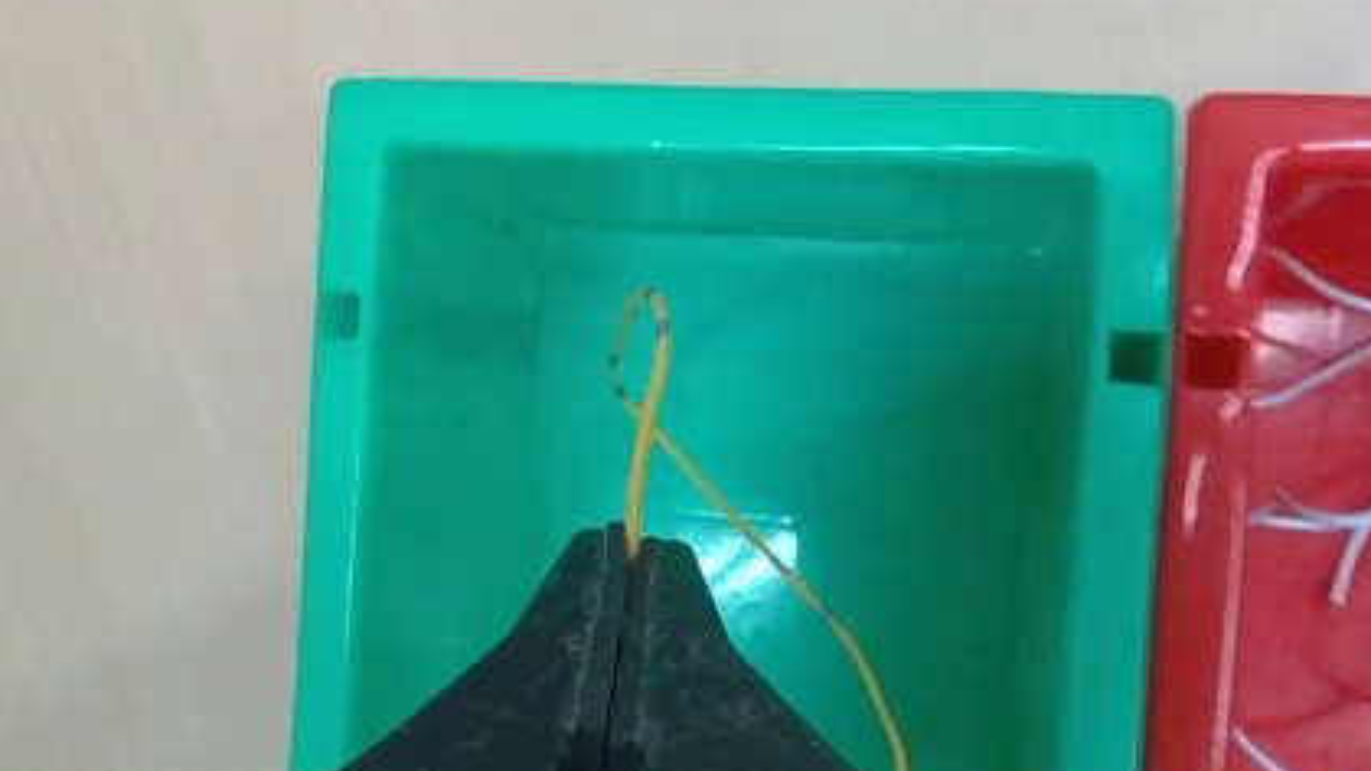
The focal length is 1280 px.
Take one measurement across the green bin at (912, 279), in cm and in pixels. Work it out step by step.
Real size ≈ 11.7 cm
Edge pixels: (311, 431), (1159, 447)
Size in pixels = √((1159 − 311)² + (447 − 431)²) = 848 px
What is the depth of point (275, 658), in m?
0.272
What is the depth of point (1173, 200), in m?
0.168
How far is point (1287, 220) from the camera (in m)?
0.175
